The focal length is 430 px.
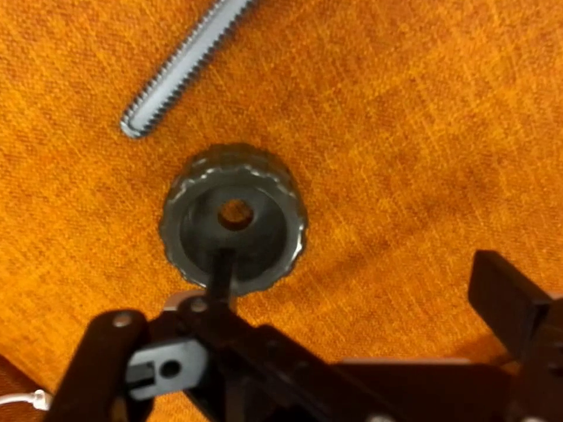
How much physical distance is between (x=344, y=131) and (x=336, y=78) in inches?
0.90

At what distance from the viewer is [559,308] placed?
11.7 centimetres

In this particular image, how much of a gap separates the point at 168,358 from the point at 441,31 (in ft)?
0.52

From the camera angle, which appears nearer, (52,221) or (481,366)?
(481,366)

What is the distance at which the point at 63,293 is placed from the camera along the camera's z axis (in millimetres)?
214

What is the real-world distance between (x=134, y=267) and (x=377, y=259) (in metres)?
0.12

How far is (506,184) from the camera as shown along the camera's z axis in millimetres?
201

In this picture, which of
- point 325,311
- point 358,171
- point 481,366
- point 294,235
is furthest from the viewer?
point 325,311

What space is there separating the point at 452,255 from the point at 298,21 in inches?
5.22

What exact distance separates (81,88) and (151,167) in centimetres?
4.1

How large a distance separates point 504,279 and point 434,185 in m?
0.07

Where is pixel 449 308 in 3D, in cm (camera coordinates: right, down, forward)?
(8.9, 5.2, 23.0)

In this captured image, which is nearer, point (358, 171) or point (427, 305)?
point (358, 171)

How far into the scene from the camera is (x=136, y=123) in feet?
0.56

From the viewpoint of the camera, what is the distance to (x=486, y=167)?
198mm

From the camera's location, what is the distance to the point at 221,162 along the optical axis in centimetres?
16.6

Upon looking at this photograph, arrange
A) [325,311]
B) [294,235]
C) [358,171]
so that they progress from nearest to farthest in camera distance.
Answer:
[294,235]
[358,171]
[325,311]

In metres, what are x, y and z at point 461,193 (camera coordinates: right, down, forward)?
(0.084, -0.008, 0.202)

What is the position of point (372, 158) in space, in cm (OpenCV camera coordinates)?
(4.1, -2.4, 19.4)

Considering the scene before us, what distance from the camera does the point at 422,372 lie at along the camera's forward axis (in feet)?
0.31

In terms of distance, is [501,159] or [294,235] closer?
[294,235]

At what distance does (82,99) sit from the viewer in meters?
0.18

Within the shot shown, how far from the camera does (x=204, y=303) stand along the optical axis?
11.5cm
